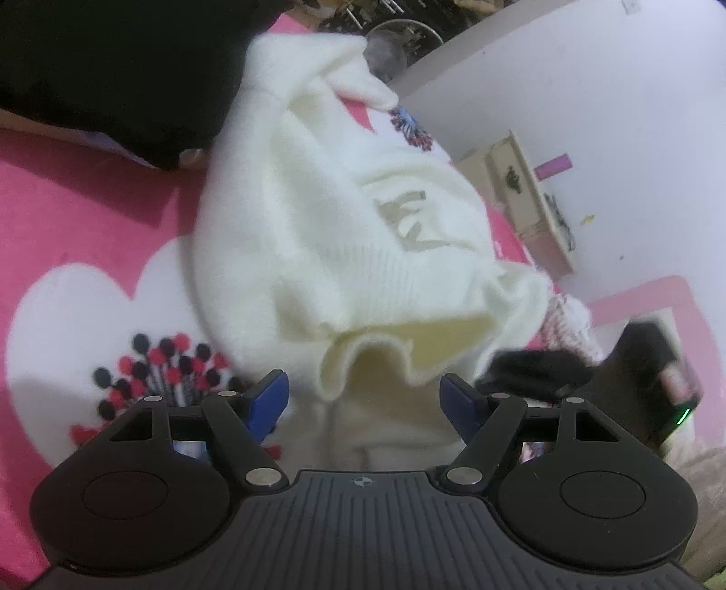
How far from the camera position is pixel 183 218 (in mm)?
189

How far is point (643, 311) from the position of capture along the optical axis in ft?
3.037

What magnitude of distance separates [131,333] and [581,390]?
0.978 feet

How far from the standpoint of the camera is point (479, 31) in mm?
1070

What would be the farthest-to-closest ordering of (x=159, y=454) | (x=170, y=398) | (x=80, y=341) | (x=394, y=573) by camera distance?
1. (x=170, y=398)
2. (x=80, y=341)
3. (x=159, y=454)
4. (x=394, y=573)

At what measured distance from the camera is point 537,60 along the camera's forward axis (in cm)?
101.1

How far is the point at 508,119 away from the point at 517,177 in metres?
0.378

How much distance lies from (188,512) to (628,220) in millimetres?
1633

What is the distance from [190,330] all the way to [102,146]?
0.420ft

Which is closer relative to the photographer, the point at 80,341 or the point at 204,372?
the point at 80,341

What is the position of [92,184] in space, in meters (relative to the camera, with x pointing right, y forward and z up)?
(-0.159, 0.144, 0.068)

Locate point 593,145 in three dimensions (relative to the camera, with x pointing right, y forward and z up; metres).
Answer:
(1.088, 1.231, 0.743)

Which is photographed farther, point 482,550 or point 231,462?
point 231,462

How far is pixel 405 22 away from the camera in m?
1.248

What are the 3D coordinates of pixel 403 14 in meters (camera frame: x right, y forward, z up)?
(0.194, 1.246, 1.426)

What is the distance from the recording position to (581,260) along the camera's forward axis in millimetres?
1270

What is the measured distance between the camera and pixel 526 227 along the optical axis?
3.539ft

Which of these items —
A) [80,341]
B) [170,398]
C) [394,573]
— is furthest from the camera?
[170,398]

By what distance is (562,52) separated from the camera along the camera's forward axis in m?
0.941

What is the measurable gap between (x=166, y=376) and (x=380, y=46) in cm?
168.5

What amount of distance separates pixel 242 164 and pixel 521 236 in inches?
43.83

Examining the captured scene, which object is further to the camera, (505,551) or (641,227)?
(641,227)

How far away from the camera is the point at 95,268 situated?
141mm
